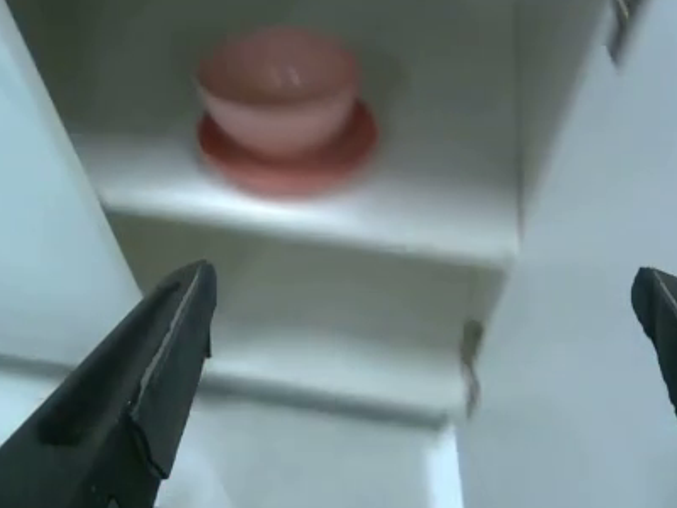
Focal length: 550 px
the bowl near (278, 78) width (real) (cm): 14.1
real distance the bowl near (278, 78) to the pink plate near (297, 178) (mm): 122
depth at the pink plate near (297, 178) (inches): 19.8
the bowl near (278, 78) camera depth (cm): 54.9
